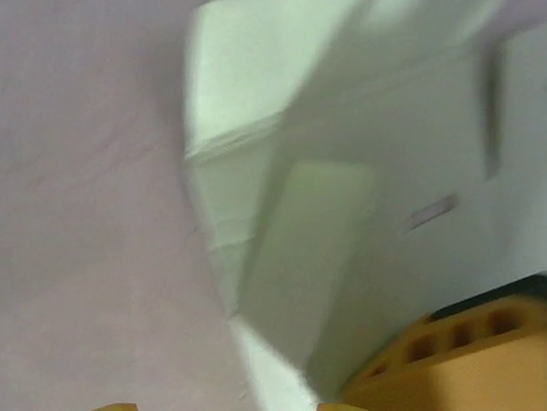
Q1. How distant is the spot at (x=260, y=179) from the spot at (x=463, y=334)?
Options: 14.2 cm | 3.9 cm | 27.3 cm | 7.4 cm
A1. 7.4 cm

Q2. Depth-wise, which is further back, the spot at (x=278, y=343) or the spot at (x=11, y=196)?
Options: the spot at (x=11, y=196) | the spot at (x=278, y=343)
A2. the spot at (x=278, y=343)

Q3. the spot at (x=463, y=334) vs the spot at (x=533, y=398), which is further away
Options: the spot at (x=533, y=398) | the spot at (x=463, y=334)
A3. the spot at (x=463, y=334)

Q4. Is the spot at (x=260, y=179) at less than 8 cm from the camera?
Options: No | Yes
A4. No

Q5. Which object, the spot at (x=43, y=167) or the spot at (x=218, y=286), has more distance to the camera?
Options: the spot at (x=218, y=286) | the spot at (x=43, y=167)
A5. the spot at (x=218, y=286)

